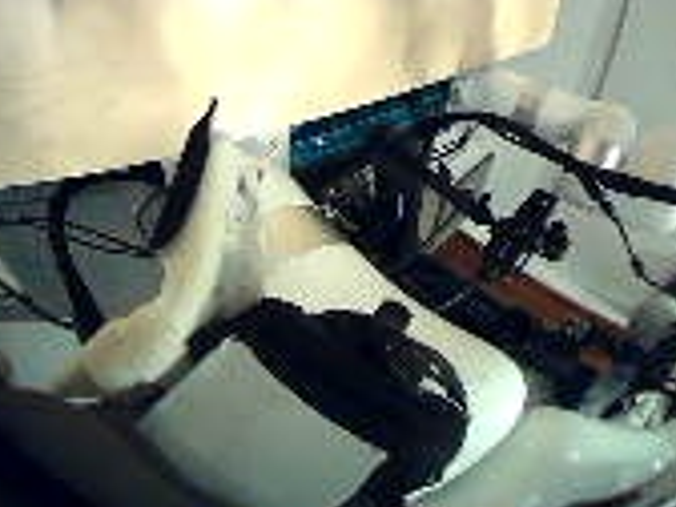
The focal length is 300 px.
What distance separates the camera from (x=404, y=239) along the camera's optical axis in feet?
2.596

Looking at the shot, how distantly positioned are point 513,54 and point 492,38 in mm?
136

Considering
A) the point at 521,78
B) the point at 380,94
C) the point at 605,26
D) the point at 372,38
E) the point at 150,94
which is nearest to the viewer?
the point at 150,94

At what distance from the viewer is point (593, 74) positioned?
2.672 ft

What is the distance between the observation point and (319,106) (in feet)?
0.919

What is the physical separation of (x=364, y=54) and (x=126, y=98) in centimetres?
21.8

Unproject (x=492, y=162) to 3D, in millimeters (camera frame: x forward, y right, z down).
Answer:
(1420, 766, -380)

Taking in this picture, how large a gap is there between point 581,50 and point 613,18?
0.617 ft

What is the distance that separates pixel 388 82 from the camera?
308mm

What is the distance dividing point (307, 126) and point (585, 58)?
46.72 inches

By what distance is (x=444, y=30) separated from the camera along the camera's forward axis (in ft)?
0.964

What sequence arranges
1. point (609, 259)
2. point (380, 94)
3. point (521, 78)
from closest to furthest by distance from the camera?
point (380, 94), point (521, 78), point (609, 259)

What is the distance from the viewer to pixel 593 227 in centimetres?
127.8

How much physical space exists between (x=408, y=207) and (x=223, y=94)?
0.541m

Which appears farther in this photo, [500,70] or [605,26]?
[605,26]

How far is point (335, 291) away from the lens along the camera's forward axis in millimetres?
211

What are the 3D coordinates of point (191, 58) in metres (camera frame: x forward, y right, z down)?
(0.179, -0.110, -0.118)

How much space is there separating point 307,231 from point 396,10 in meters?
0.228

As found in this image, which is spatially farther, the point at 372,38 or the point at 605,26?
the point at 605,26

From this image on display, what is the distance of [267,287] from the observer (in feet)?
0.696

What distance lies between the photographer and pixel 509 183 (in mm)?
1469

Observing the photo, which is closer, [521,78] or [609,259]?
[521,78]

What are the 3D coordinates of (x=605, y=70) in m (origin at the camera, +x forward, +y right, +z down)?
(0.771, 1.032, -0.520)
